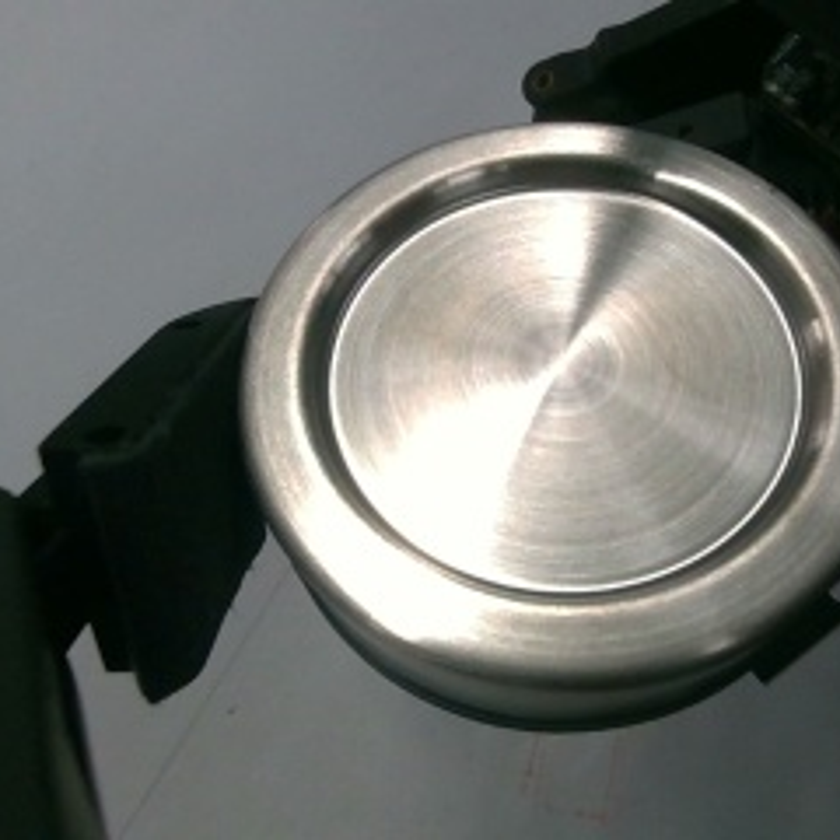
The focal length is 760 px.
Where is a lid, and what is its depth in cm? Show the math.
Location: (565, 372)
Edge pixels: (334, 622), (791, 203)
Apparent size = √((791 − 334)² + (622 − 203)²) = 620 px
Physical size ≈ 7.2 cm
Distance = focal length × physical size ÷ apparent size = 760 × 7.2 ÷ 620 = 8.8 cm
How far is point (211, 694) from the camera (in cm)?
22.3
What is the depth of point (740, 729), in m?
0.220
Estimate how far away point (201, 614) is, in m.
0.082
